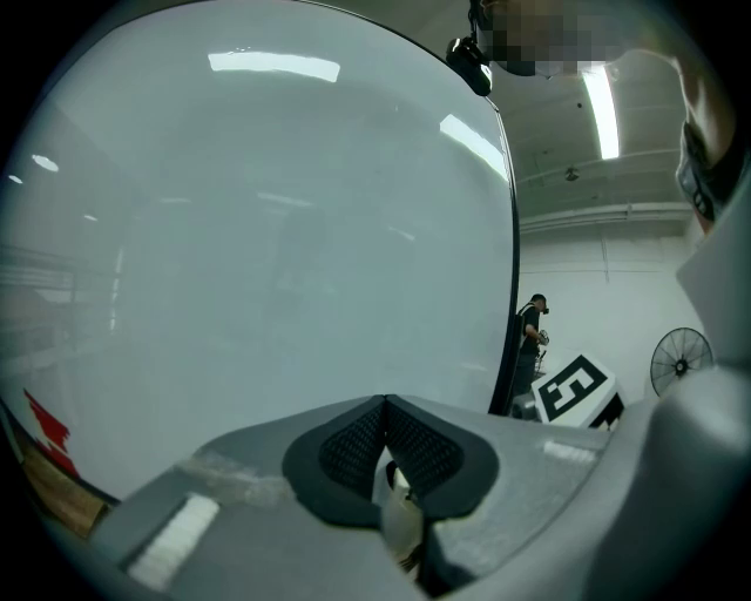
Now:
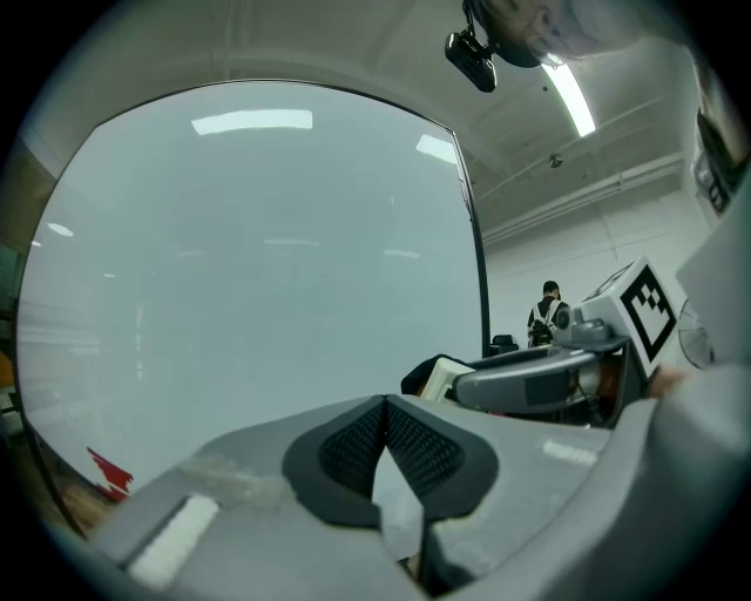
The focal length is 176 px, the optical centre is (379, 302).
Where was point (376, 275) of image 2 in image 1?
[432, 191]
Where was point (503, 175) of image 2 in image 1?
[517, 175]
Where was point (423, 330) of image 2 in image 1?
[469, 271]
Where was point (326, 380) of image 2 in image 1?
[358, 304]
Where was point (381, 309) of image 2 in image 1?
[435, 230]
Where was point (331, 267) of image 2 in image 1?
[386, 163]
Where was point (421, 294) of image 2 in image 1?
[471, 231]
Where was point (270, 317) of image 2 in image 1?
[295, 195]
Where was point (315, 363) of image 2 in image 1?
[346, 274]
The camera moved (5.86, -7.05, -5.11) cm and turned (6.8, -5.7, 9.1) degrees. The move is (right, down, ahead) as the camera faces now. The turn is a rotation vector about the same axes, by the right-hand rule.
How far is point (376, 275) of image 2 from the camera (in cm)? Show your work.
Match in image 1: (432, 191)
Lens distortion: too large to triangulate
Estimated depth ≈ 22.2 cm
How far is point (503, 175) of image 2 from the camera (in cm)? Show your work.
Match in image 1: (517, 175)
Lens distortion: too large to triangulate
Estimated depth ≈ 171.6 cm
